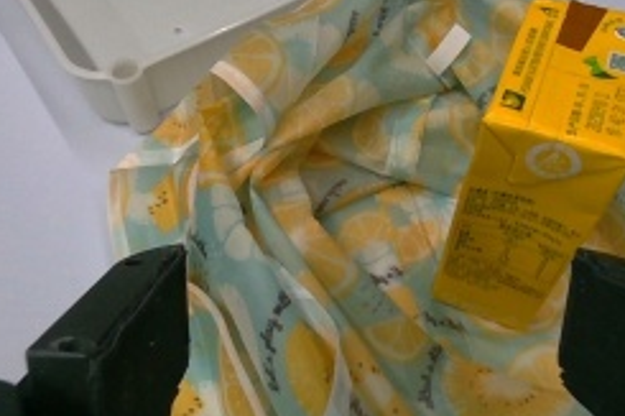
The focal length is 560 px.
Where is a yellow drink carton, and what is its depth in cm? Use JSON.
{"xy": [559, 128], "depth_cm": 14.7}
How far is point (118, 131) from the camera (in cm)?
29.3
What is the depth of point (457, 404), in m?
0.20
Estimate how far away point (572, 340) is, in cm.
9.5
